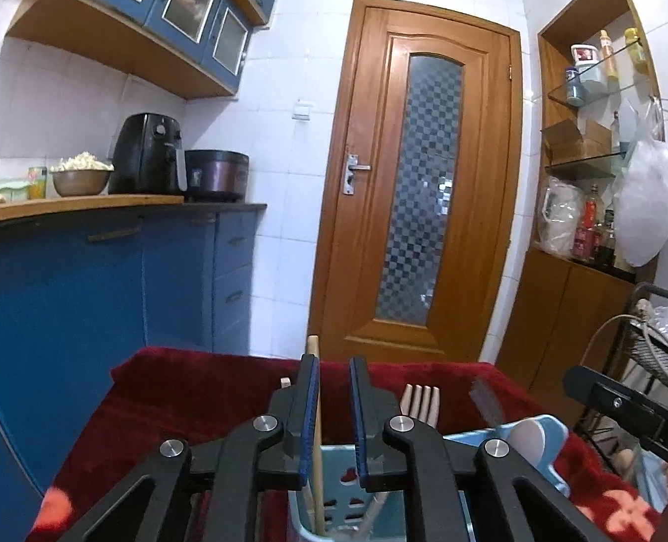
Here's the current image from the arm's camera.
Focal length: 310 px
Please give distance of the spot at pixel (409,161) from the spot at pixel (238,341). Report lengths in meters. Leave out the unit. 1.115
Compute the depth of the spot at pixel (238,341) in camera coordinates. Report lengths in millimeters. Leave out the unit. 1345
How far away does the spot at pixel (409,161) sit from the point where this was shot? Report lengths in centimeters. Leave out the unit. 125.6
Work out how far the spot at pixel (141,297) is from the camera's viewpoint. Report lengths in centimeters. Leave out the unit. 63.5
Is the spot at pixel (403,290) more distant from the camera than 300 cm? no
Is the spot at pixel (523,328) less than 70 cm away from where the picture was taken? no
